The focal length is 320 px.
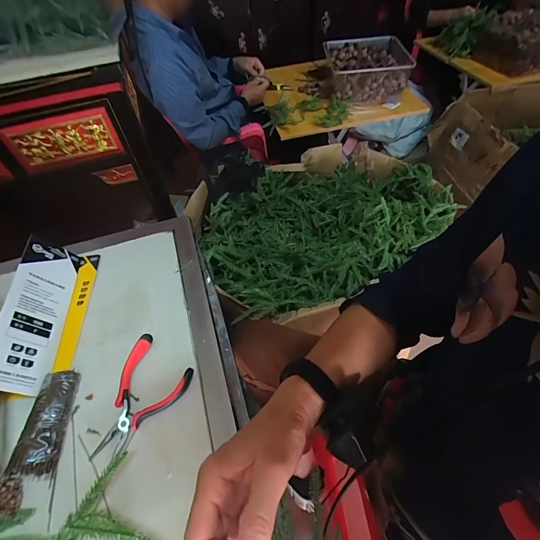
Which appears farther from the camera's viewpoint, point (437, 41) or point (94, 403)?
point (437, 41)

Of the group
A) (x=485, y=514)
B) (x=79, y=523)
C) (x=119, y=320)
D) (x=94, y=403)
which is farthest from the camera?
(x=119, y=320)

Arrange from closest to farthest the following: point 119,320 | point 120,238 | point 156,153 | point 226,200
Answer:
1. point 119,320
2. point 120,238
3. point 226,200
4. point 156,153

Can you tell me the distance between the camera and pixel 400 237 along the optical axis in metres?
0.815

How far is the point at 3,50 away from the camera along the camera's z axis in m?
0.663

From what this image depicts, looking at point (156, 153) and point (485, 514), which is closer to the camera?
point (485, 514)

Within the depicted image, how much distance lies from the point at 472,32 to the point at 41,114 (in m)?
1.516

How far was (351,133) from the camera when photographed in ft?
5.502

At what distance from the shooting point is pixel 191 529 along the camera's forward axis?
21.6cm

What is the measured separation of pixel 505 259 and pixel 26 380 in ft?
1.653

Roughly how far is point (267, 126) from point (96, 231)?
0.709m

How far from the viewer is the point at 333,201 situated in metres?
0.989

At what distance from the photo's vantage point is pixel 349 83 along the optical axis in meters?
1.134

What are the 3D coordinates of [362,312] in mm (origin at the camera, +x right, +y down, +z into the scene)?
(104, 48, 358)

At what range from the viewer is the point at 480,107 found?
51.50 inches

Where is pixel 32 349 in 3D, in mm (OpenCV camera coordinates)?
(-296, 99, 399)

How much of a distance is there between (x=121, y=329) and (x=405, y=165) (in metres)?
0.947

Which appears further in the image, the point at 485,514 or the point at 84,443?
the point at 84,443

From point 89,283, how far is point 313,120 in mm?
1003

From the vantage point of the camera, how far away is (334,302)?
2.367 feet

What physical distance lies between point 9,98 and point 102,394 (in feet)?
2.270

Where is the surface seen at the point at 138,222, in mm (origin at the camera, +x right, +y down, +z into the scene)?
(-492, -179, 1197)

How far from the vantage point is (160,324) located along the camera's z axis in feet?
1.438
